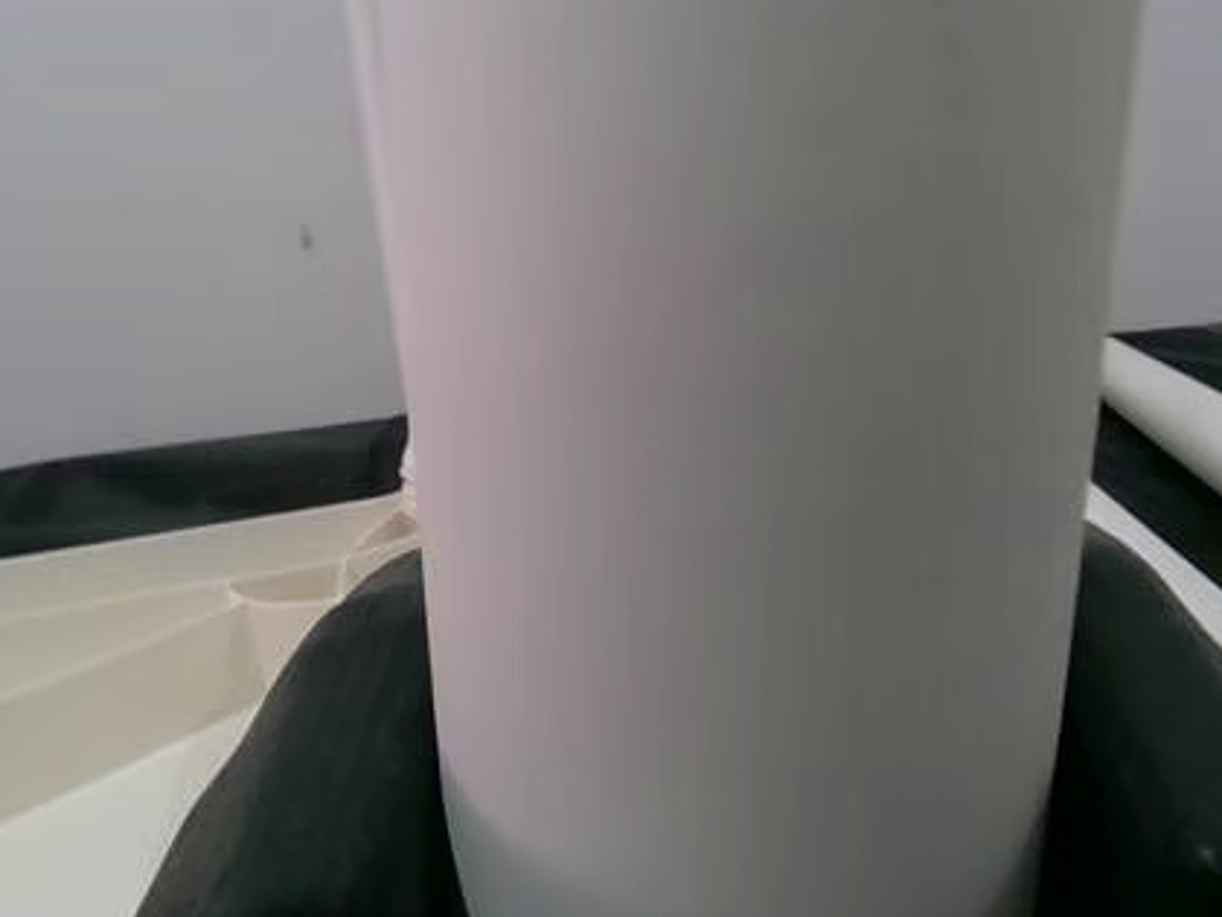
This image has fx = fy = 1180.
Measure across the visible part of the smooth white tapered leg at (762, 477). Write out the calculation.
Real span: about 3.3 cm
Edges: (426, 477), (1083, 477)
Span in pixels = 1083 - 426 = 657 px
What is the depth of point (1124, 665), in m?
0.064
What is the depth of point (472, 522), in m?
0.059
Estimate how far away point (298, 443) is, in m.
0.545
